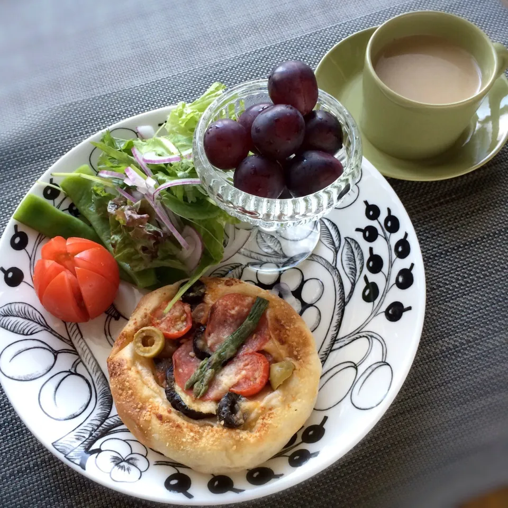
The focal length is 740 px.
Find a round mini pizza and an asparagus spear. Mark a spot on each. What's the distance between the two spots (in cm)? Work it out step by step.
Round mini pizza: at (215, 374), depth ≈ 40.8 cm
Asparagus spear: at (225, 350), depth ≈ 41.2 cm
Difference across the image ≈ 1.4 cm
Depth difference = 41.2 − 40.8 = 0.4 cm
Distance = √(difference across the image² + depth difference²) = √(1.4² + 0.4²) = 1.5 cm
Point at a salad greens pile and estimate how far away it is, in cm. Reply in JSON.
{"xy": [153, 201], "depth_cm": 45.2}
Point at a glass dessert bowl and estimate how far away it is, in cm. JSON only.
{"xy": [277, 211], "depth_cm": 39.8}
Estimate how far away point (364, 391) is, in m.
0.413
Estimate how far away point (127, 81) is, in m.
0.558
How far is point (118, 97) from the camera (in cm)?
54.9
